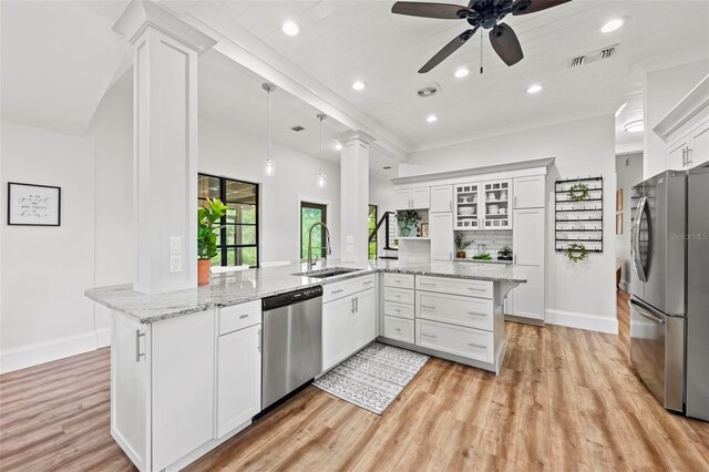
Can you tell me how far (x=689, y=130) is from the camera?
2434 mm

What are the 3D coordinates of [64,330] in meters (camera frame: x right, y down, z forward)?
(-3.15, 1.03, 3.16)

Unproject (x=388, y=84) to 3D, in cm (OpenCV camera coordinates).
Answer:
(39, -176, 337)

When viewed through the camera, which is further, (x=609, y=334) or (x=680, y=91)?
(x=609, y=334)

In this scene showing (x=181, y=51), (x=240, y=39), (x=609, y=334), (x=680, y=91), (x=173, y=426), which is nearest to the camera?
(x=173, y=426)

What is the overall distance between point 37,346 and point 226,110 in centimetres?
339

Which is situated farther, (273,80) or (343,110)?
(343,110)

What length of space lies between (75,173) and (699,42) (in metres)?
6.41

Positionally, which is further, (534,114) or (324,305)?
(534,114)

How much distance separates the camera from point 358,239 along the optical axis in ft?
13.4

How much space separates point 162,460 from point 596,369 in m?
3.70

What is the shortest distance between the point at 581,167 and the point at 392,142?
9.32 feet

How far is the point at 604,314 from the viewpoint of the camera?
4059mm

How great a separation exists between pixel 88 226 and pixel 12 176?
0.73 metres

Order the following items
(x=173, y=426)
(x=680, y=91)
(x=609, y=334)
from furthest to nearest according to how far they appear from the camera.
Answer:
(x=609, y=334) > (x=680, y=91) > (x=173, y=426)

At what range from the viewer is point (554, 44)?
268 centimetres

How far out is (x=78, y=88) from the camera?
2.56 metres

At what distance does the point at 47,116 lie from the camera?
285 cm

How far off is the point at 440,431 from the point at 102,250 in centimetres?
398

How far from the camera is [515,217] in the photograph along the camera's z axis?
14.3ft

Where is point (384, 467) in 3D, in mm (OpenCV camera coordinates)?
(176, 1335, 1677)

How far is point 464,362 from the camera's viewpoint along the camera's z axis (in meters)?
2.95

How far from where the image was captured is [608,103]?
384 cm
